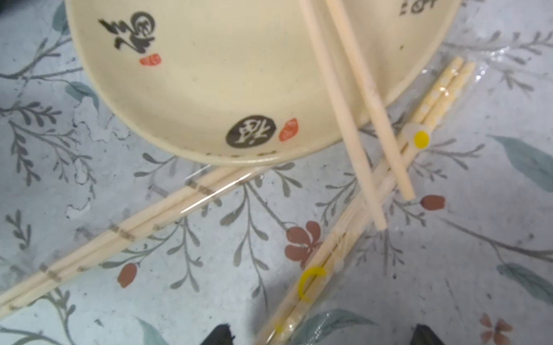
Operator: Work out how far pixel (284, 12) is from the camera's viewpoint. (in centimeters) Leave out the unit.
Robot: 11.5
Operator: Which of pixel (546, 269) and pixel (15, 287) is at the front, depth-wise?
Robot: pixel (546, 269)
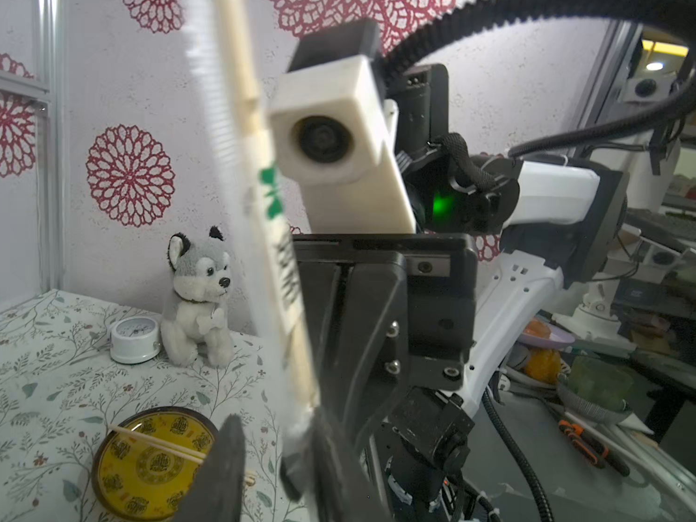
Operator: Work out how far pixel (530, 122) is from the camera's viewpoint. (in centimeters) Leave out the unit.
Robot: 65.9
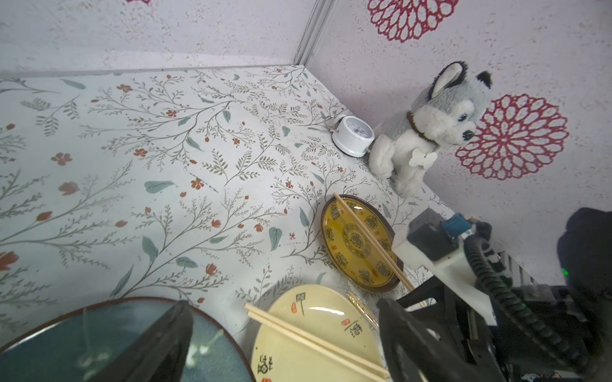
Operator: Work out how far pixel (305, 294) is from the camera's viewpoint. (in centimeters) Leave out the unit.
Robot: 24.9
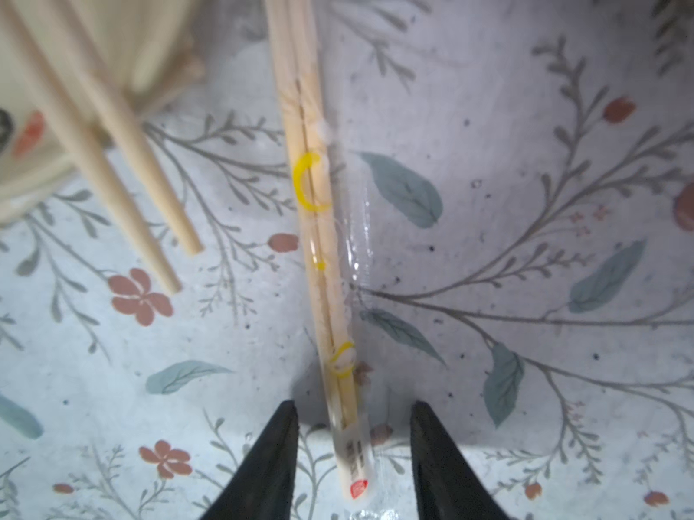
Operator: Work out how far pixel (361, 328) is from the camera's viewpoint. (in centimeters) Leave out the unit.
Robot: 8.8
